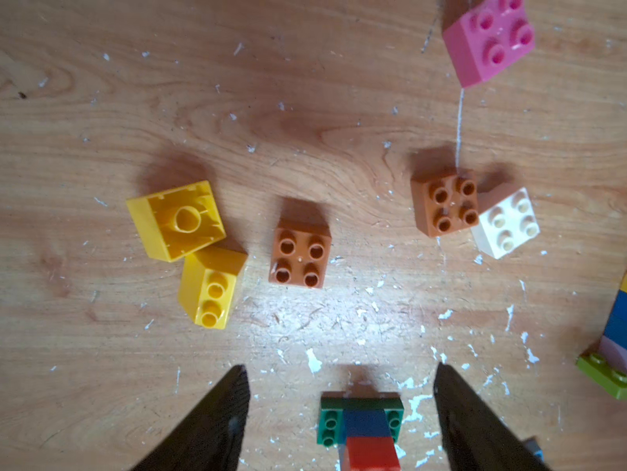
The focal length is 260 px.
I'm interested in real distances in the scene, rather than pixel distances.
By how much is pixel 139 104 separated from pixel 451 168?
181 millimetres

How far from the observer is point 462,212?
144 mm

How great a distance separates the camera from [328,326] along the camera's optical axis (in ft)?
0.613

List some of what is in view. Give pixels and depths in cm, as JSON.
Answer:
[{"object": "white brick", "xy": [505, 222], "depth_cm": 14.5}, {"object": "pink brick", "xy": [487, 41], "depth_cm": 12.3}]

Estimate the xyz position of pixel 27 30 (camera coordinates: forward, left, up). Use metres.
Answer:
(0.137, 0.136, 0.092)

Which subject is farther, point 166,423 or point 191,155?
point 166,423

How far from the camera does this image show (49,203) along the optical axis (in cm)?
16.0

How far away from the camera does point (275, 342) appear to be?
189 millimetres

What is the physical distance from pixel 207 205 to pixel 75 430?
0.184 metres

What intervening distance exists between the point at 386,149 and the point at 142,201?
13.2cm

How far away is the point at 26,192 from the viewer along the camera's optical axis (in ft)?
0.519

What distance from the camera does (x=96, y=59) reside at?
14.1 centimetres

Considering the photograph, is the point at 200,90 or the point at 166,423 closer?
the point at 200,90

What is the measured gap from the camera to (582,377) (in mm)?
211

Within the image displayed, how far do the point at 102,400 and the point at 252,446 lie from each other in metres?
0.109

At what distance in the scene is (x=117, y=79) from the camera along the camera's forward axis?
0.471 ft

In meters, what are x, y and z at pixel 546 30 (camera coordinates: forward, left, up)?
(0.139, -0.137, 0.113)

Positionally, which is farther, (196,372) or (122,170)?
(196,372)
